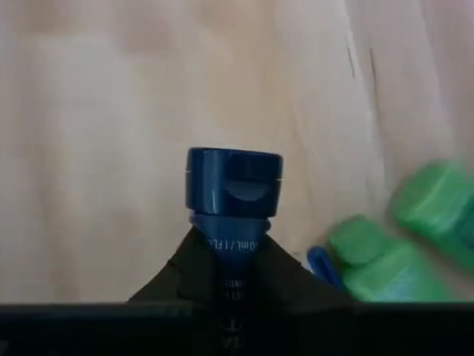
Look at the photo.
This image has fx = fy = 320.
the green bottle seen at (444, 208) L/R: right
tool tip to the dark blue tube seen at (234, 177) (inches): 1.3
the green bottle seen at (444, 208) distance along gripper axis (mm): 41
